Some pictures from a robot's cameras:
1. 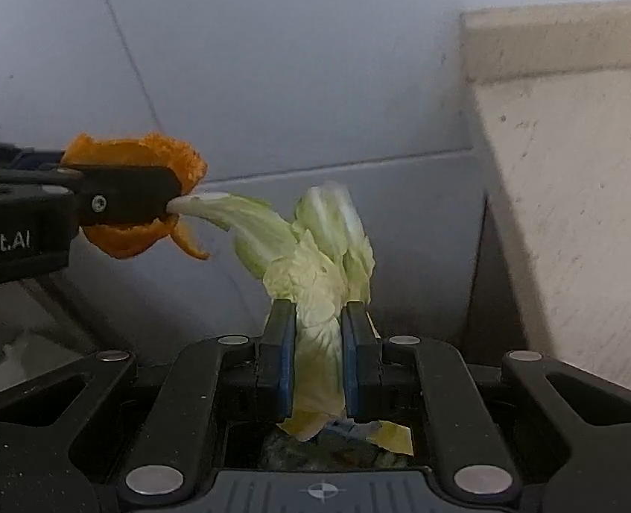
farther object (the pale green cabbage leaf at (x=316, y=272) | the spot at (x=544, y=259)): spot at (x=544, y=259)
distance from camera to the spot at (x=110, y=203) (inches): 7
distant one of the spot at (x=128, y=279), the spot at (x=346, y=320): spot at (x=128, y=279)
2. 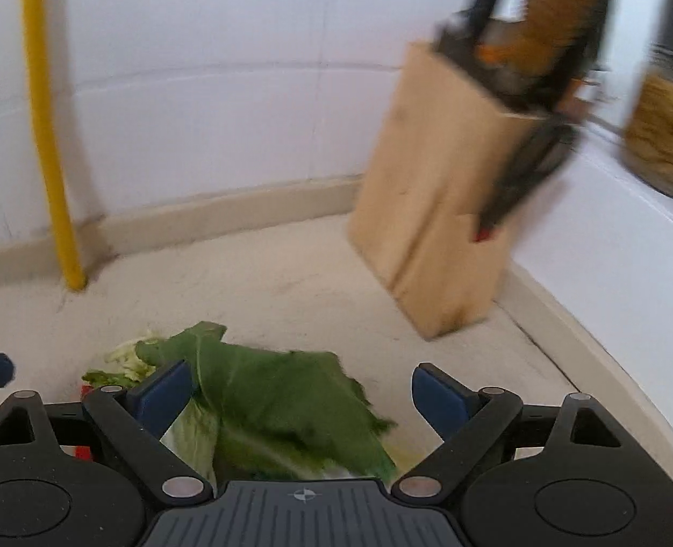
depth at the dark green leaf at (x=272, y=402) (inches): 6
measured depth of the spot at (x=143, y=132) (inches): 12
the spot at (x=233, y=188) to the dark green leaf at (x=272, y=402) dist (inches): 11
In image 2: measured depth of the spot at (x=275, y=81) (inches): 13
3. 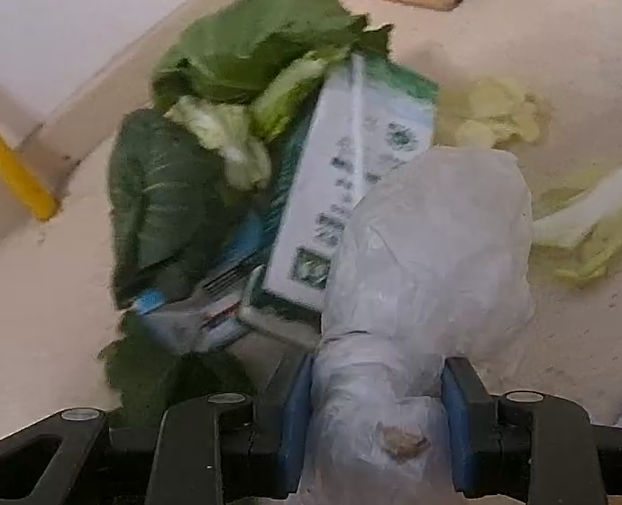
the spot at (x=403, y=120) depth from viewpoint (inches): 11
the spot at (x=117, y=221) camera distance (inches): 11
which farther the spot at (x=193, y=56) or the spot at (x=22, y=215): spot at (x=22, y=215)
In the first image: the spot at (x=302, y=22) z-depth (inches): 12
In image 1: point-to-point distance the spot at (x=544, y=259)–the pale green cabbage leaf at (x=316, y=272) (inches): 5
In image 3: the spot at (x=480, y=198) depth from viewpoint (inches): 5
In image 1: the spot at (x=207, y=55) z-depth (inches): 12
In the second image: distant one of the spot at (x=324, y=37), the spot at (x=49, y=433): spot at (x=324, y=37)
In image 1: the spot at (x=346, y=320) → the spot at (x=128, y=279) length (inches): 17
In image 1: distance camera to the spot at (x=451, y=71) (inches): 13
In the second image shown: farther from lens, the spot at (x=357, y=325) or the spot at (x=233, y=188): spot at (x=233, y=188)
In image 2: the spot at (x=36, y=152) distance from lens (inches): 10
